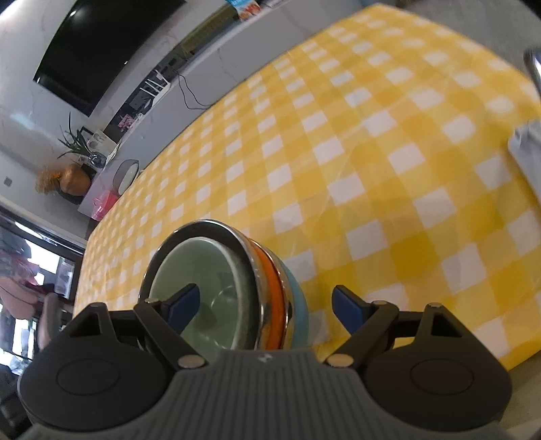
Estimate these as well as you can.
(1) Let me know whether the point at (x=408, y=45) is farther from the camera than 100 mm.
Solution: Yes
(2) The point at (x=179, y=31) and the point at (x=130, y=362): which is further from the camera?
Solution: point at (x=179, y=31)
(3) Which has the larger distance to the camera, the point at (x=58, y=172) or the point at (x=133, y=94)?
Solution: point at (x=58, y=172)
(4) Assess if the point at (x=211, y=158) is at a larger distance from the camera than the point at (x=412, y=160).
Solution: Yes
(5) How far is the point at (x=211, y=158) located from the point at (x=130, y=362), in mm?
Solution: 369
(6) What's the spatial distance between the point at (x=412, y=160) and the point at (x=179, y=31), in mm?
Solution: 1784
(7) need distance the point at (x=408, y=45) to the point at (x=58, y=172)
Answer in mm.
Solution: 2832
